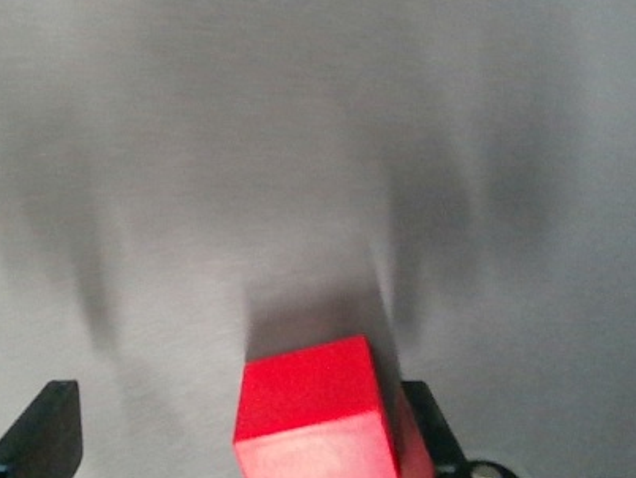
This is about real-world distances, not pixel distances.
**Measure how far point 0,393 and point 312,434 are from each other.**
~9.4 centimeters

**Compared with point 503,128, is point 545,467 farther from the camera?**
yes

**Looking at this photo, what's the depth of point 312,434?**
~14.2 centimeters

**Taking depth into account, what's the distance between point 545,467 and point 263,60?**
~14.5 centimeters

